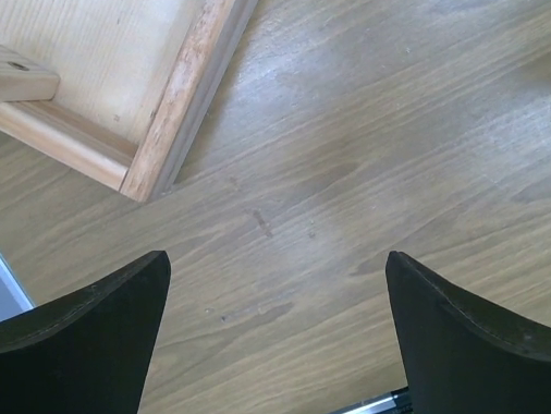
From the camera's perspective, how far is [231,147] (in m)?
0.295

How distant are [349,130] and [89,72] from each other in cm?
17.7

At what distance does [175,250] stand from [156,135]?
104mm

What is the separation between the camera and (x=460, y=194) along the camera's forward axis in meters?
0.286

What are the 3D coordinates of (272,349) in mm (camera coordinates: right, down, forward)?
(-2, 111, 333)

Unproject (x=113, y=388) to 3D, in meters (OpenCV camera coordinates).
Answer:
(-0.040, 0.045, 0.108)

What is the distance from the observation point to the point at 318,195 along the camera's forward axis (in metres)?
0.297

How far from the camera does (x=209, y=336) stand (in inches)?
13.22

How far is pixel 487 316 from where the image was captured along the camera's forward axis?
0.284 ft

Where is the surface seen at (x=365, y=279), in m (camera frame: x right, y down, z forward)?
(0.066, 0.053, 0.310)

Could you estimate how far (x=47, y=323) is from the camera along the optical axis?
0.087m

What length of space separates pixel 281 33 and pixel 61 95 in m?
0.154

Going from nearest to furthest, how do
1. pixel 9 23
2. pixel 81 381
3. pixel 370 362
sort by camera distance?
pixel 81 381, pixel 9 23, pixel 370 362

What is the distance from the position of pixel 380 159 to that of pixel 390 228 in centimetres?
4.9

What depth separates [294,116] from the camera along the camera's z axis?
0.285 m

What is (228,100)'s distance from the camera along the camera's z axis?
0.287 m

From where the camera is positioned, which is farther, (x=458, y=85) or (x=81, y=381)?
(x=458, y=85)

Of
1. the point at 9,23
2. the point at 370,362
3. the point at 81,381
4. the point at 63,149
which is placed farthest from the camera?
the point at 370,362

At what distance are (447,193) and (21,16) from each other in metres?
0.306

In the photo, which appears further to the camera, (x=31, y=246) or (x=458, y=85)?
(x=31, y=246)

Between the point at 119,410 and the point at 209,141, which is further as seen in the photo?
the point at 209,141

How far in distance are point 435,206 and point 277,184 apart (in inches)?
4.35

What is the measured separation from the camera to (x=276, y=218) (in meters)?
0.305
